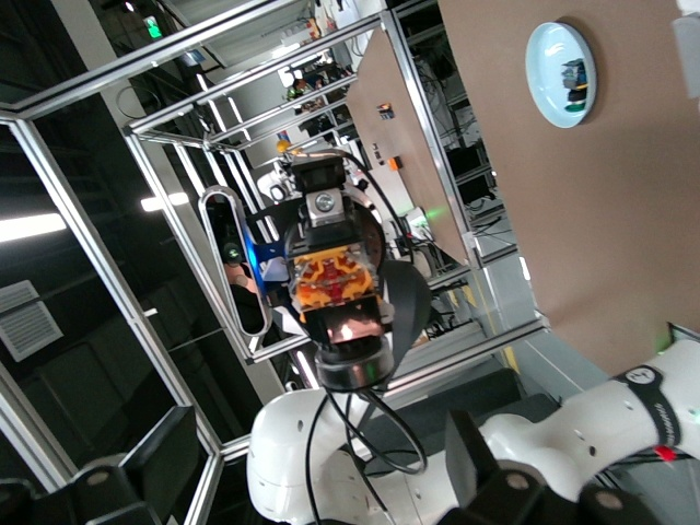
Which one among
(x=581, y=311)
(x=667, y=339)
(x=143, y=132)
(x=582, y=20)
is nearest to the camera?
(x=582, y=20)

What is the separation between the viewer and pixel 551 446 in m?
0.643

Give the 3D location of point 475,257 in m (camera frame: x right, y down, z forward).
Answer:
(0.561, -0.031, 1.942)

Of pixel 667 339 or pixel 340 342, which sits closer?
pixel 340 342

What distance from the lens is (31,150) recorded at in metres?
1.128

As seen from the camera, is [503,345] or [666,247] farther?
[503,345]

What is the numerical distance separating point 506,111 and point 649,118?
445 millimetres

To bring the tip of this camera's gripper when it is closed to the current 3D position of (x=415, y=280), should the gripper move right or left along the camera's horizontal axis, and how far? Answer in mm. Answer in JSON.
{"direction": "right", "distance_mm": 80}

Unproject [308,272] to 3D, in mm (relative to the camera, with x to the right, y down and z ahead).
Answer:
(-19, 4, 181)

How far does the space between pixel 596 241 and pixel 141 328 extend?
1237 mm

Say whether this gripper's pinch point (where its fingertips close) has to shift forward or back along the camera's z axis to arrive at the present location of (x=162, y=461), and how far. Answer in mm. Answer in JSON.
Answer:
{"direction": "back", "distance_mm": 42}

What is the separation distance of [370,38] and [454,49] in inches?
44.37

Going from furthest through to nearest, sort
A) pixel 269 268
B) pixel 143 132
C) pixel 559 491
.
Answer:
pixel 143 132, pixel 559 491, pixel 269 268

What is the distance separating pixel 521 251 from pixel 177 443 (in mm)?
1298

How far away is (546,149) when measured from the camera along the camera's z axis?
0.912 meters

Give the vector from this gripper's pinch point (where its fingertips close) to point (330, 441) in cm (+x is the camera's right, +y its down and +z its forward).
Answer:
(-1.8, 17.0, 38.5)

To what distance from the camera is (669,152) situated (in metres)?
0.596

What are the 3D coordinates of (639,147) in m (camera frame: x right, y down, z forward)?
(0.443, -0.182, 0.649)

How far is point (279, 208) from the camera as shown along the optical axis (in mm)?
343

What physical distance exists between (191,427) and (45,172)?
51.47 inches

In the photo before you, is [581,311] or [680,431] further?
[581,311]

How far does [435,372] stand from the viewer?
138.6cm

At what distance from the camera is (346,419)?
1.663ft

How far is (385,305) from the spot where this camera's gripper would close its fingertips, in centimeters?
6.1

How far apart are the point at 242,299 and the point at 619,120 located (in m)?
0.656

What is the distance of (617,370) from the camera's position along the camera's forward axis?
1002 mm

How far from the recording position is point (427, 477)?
68.2 cm
